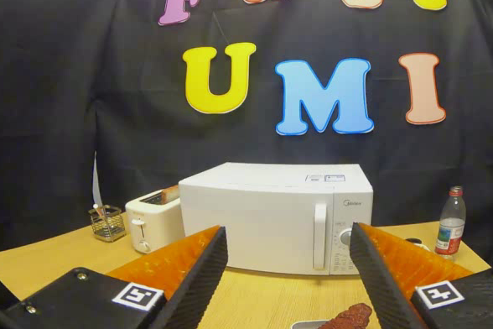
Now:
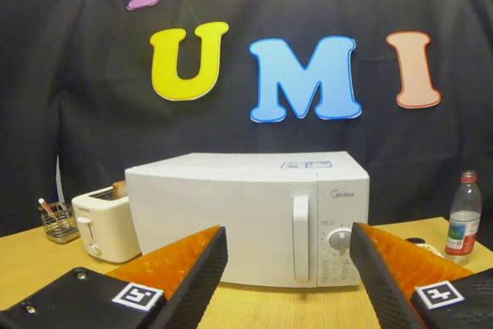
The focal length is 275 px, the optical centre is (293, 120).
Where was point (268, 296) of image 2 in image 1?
[291, 281]
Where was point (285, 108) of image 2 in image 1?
[307, 123]
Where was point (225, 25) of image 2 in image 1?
[252, 46]
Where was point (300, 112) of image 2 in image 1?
[320, 127]
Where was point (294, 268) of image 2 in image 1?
[313, 260]
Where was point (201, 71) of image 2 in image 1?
[232, 88]
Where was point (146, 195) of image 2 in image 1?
[194, 202]
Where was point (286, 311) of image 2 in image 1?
[305, 293]
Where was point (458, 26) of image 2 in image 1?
[466, 47]
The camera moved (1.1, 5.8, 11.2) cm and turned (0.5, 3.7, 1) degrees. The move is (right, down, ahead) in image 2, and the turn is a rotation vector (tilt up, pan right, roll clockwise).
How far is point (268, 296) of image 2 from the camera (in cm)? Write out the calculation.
Same point in image 1: (291, 281)
Lens distortion: too large to triangulate
Estimated depth ≈ 34.9 cm
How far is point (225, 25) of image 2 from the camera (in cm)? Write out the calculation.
Same point in image 1: (252, 46)
Lens distortion: too large to triangulate
Estimated depth ≈ 84.4 cm
